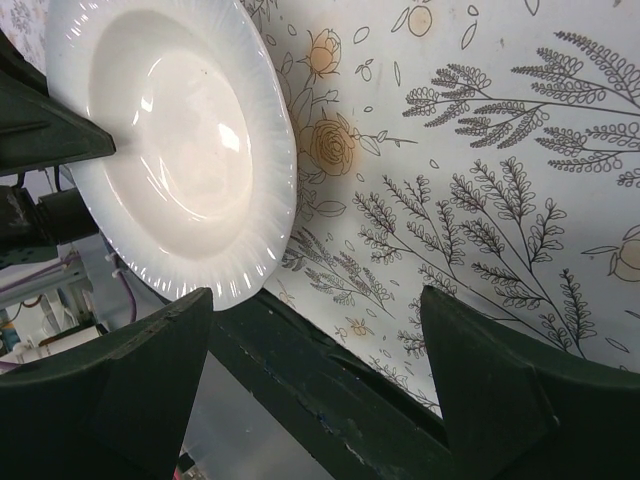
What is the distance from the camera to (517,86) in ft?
0.39

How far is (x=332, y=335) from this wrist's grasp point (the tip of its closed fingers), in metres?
0.09

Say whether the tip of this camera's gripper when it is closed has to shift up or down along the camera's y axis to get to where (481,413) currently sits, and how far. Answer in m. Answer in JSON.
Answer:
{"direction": "down", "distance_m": 0.021}

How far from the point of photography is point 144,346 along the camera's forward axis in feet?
0.30

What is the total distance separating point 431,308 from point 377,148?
69 mm

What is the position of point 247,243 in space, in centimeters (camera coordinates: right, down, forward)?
(-3.5, 0.0, 18.9)

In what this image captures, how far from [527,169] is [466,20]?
0.165 ft

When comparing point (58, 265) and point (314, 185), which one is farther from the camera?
point (58, 265)

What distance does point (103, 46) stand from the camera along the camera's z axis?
0.20m

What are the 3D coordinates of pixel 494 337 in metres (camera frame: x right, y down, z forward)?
(0.042, 0.022, 0.093)

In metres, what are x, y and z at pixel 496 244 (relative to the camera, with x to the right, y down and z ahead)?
(0.063, 0.000, 0.140)

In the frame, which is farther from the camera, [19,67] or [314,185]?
[19,67]

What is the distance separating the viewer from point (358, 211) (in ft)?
0.60

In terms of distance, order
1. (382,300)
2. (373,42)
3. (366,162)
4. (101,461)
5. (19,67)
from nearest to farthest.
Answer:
(101,461) → (373,42) → (366,162) → (382,300) → (19,67)

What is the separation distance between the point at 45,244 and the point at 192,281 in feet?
1.02

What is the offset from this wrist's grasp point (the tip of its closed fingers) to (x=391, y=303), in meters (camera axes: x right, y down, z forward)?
(0.036, 0.009, 0.039)

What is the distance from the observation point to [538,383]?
6.9 centimetres

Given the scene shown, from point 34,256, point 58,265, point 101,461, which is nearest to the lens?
point 101,461

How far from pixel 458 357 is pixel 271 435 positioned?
0.31 m

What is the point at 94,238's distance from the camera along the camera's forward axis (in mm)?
611

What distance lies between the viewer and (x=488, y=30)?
0.12 m

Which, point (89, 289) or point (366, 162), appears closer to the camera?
point (366, 162)

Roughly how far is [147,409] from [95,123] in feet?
0.66

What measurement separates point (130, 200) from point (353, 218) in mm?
152

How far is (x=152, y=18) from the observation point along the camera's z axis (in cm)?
17.6

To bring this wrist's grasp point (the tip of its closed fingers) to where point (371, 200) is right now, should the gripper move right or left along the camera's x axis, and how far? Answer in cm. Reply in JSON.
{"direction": "right", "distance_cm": 2.4}

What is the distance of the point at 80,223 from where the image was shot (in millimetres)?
461
